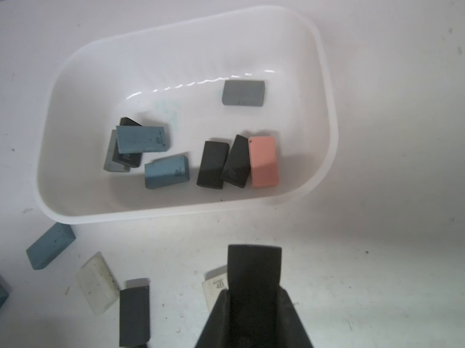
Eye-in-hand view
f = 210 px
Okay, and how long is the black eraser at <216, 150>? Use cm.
roughly 4.5 cm
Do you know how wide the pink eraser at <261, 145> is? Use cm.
roughly 2.6 cm
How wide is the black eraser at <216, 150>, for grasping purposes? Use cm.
roughly 2.4 cm
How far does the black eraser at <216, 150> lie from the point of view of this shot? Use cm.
roughly 21.1 cm
